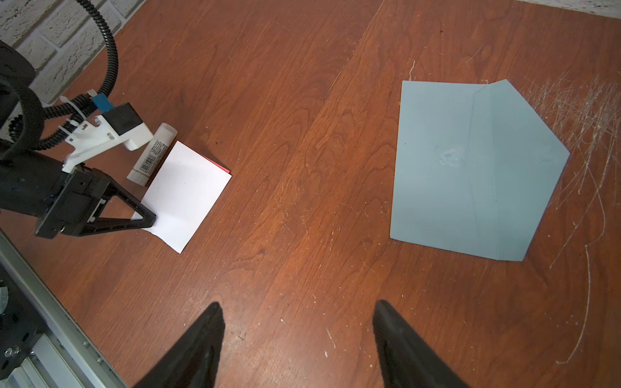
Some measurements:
Query: Moving from the pale blue-grey envelope to the white letter, does the horizontal pixel coordinate increase?
Result: no
Query: If the pale blue-grey envelope and the white letter got mixed up and traded places, where would the pale blue-grey envelope sit relative to the white letter afterward, right or left?
Result: left
